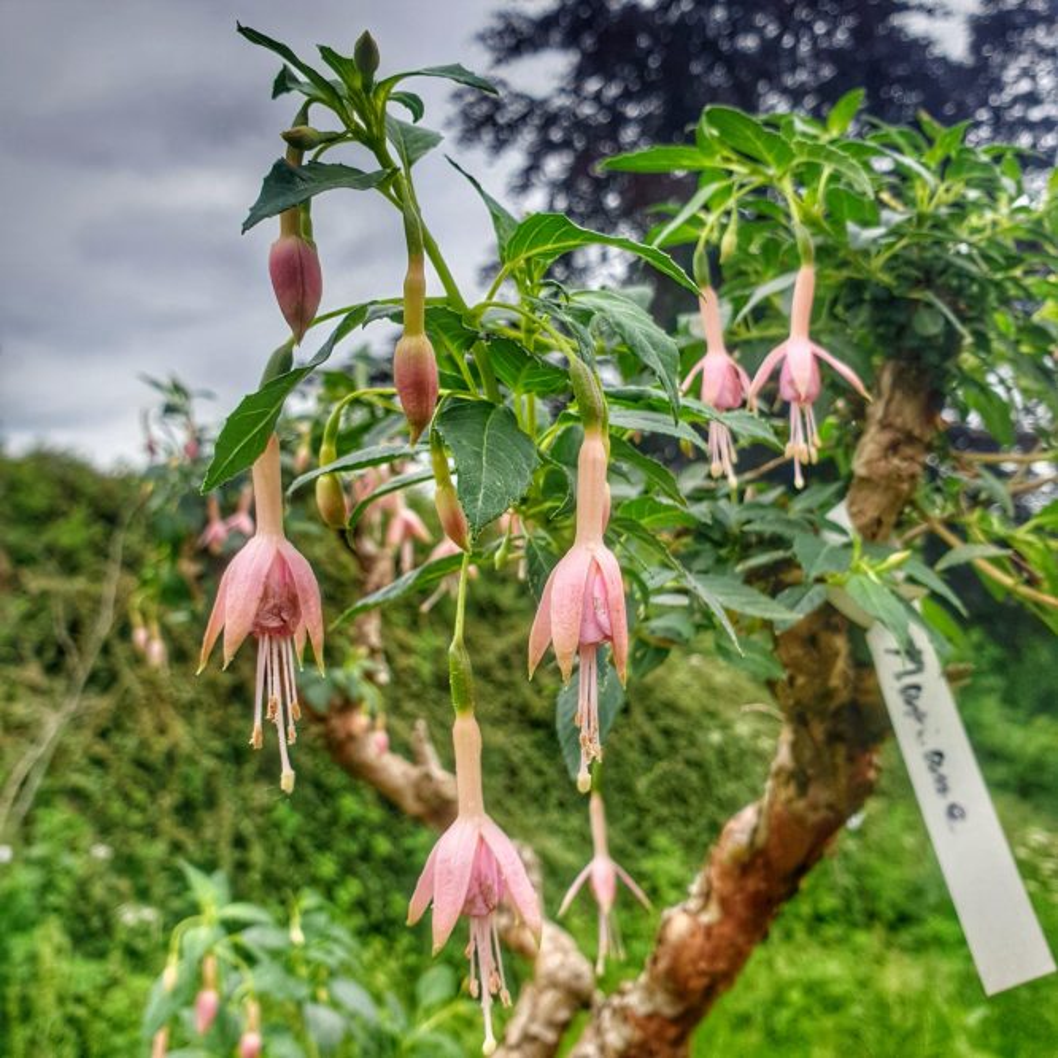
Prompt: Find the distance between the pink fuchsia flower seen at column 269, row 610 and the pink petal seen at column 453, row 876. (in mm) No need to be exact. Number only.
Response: 64

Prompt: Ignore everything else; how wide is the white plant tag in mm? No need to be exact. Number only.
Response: 22

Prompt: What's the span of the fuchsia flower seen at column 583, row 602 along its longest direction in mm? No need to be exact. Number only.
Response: 68

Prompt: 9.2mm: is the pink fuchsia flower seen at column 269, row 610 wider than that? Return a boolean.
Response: True

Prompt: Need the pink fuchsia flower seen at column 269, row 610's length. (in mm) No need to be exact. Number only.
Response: 70

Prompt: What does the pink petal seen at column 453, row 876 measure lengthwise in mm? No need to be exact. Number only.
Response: 27

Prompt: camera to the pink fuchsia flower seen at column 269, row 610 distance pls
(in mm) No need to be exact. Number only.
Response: 299

